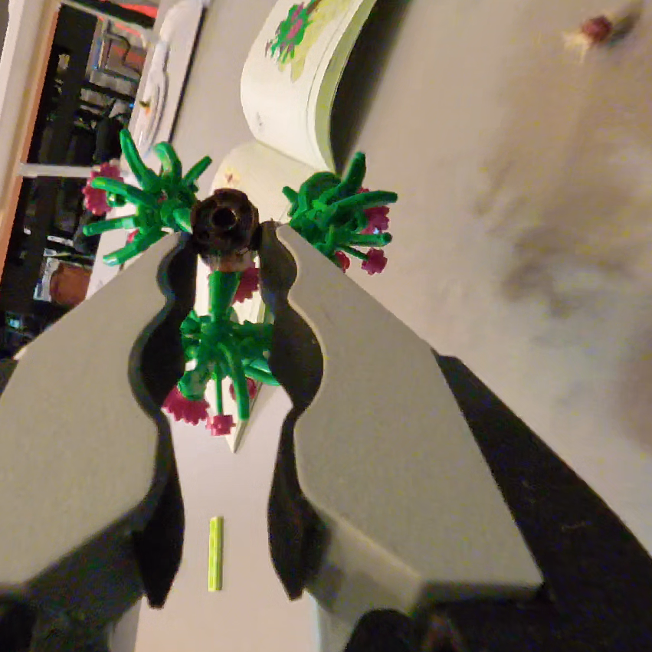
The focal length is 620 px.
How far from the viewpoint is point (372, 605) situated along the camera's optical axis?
7.1cm

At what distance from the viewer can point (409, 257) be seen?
0.210m

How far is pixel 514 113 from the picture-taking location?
18.2 cm

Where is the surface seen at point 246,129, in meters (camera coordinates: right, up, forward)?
(-0.050, 0.120, 0.363)

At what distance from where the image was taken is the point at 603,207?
153 millimetres

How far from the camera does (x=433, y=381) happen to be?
0.094 m

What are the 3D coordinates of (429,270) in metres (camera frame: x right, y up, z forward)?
(0.031, 0.018, 0.201)

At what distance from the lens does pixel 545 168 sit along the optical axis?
170 mm

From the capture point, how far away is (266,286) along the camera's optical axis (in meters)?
0.129

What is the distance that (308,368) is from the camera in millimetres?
100

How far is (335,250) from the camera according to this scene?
0.159m
